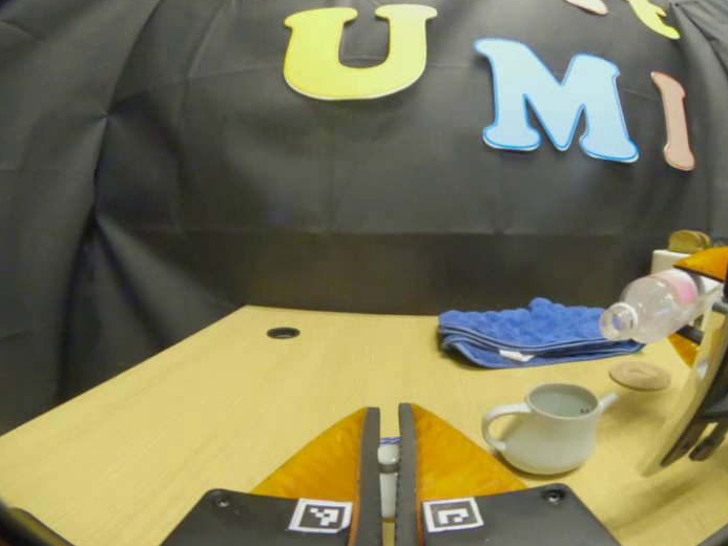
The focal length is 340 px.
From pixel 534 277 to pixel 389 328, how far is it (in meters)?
0.323

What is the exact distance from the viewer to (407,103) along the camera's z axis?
58.9 centimetres

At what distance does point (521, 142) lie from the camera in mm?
580

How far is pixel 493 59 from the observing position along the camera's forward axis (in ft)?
1.821

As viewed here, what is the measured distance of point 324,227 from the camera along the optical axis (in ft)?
2.103

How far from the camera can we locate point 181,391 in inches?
12.84

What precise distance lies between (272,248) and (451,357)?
42.0cm

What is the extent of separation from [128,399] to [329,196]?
0.517 metres

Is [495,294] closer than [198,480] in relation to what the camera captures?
No

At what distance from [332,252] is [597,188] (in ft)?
1.940

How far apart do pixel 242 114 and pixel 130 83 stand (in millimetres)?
406

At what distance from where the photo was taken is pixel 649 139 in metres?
0.530

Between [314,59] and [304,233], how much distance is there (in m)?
0.433

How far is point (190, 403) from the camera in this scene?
11.91 inches

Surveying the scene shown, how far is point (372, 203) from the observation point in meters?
0.626

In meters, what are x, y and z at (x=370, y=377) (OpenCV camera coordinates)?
(0.007, 0.151, 0.407)

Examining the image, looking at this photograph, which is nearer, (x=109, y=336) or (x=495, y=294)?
(x=495, y=294)

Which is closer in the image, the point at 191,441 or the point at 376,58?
the point at 191,441

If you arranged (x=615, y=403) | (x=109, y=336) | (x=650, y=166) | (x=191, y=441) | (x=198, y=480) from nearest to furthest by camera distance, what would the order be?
(x=198, y=480)
(x=191, y=441)
(x=615, y=403)
(x=650, y=166)
(x=109, y=336)

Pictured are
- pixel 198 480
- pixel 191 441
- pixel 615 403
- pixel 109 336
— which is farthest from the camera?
pixel 109 336

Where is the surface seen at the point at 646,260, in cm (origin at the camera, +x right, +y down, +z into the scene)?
(66.3, -2.5, 58.4)

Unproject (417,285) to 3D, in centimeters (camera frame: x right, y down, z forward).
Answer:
(10.7, 2.8, 66.2)

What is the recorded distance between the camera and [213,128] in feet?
1.987
